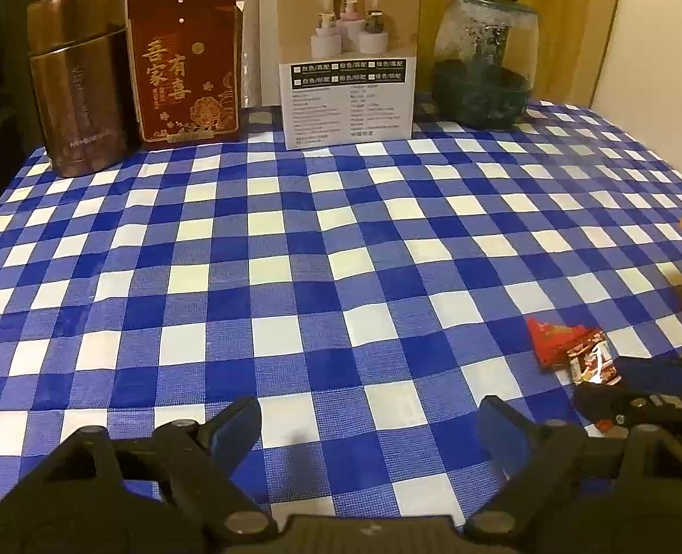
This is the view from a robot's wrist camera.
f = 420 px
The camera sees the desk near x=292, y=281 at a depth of 26.8 cm.
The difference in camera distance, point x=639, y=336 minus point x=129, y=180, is -13.1 cm.
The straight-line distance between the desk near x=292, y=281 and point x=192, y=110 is 24.2 cm.
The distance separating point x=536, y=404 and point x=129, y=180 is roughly 38.2 cm.
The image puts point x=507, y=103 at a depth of 43.5 cm.
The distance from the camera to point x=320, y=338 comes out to 23.4 cm.
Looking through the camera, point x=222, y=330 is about 23.6 cm away.
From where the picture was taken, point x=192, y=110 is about 38.8 cm away.
